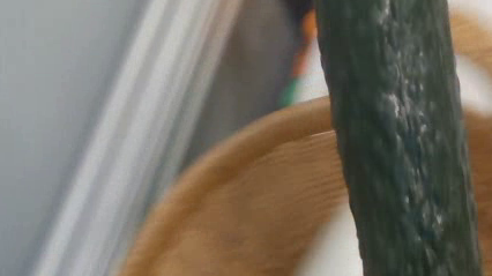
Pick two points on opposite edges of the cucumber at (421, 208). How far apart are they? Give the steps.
Physical size ≈ 2.7 cm
Endpoints: (355, 218), (472, 201)
Size in pixels = √((472 - 355)² + (218 - 201)²) = 118 px
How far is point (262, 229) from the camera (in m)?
0.44
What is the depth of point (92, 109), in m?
0.61
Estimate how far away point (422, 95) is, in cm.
14.9
